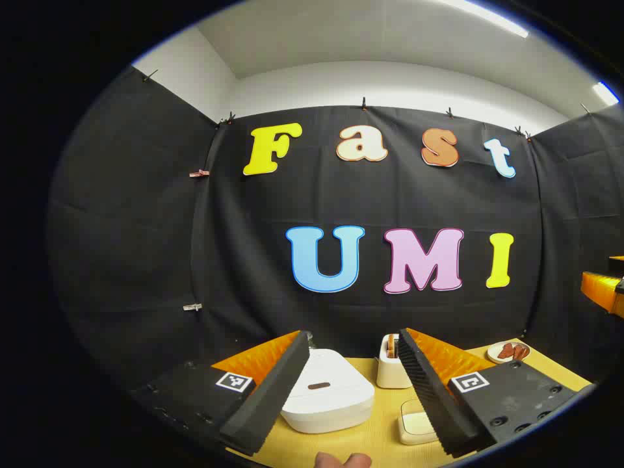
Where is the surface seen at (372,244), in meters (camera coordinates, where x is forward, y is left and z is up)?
(0.816, -0.243, -0.047)

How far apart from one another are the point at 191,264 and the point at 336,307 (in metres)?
0.729

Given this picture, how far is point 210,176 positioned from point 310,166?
0.543m

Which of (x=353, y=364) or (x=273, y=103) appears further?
(x=273, y=103)

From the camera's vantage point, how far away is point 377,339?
0.772 m

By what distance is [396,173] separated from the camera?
2.679 feet

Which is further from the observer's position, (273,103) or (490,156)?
(273,103)

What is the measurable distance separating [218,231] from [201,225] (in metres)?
0.103

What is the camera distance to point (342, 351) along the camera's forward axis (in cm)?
79.7

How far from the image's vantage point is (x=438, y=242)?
0.739 meters

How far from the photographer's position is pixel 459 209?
0.724m

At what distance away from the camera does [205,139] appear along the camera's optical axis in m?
0.947

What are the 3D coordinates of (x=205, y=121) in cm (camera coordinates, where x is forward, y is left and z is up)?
(91.6, 64.8, 71.6)

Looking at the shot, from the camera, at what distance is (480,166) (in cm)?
69.7

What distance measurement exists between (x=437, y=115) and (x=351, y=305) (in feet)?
3.803

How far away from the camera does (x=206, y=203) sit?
958mm

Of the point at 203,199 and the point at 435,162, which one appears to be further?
the point at 203,199

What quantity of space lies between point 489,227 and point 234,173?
124.1 centimetres

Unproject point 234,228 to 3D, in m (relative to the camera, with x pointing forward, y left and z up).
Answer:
(0.930, 0.363, 0.030)

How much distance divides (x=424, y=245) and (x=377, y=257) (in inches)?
8.07

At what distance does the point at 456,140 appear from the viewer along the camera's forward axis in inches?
29.10
